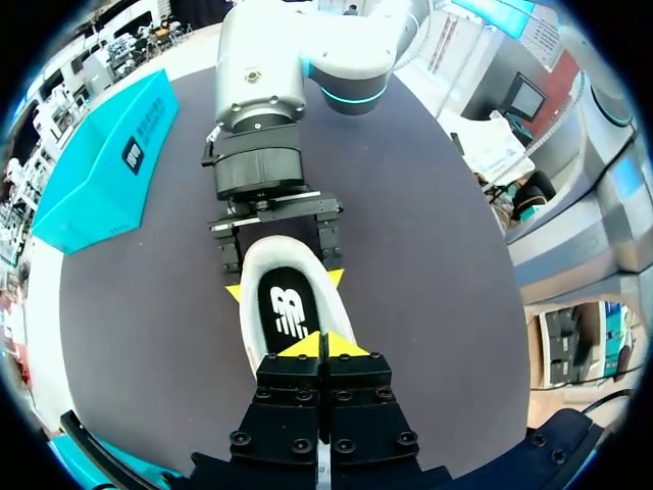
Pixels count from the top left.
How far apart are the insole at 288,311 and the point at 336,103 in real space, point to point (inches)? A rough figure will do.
11 in.
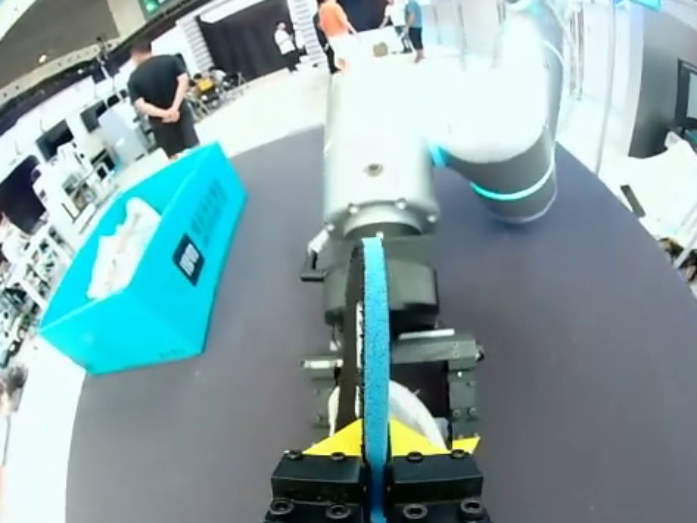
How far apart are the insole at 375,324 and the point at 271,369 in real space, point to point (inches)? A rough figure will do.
10 in.
